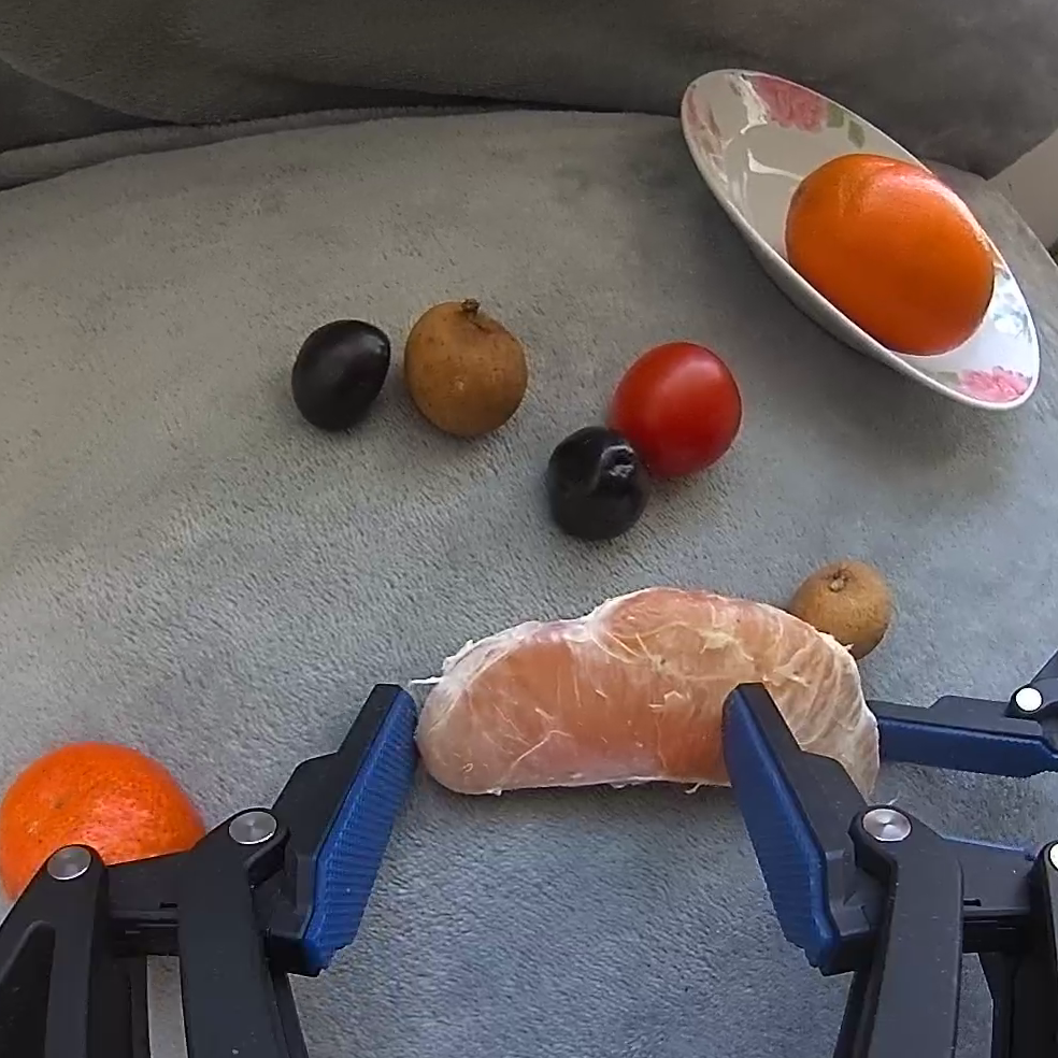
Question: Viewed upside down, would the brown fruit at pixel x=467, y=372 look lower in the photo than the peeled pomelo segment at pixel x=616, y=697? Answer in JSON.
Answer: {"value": "yes"}

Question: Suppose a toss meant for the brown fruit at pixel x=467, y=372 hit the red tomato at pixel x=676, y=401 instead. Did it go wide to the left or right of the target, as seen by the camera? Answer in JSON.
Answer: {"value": "right"}

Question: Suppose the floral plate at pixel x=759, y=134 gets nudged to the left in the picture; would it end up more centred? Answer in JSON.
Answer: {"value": "yes"}

